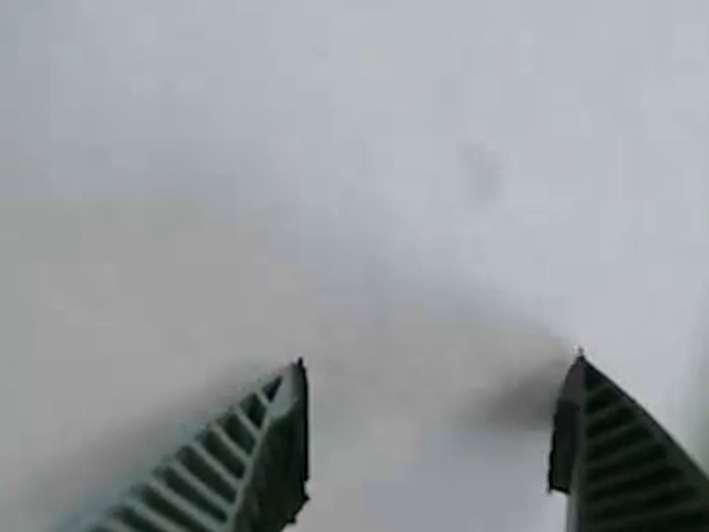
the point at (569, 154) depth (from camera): 5 inches
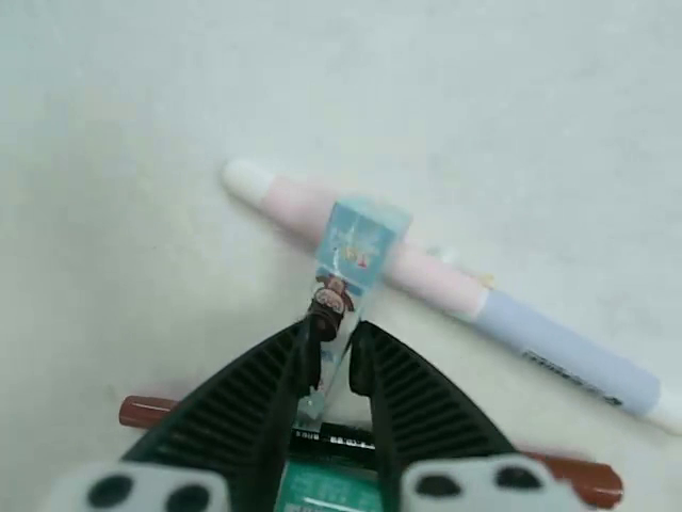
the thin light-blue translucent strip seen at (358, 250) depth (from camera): 5 inches
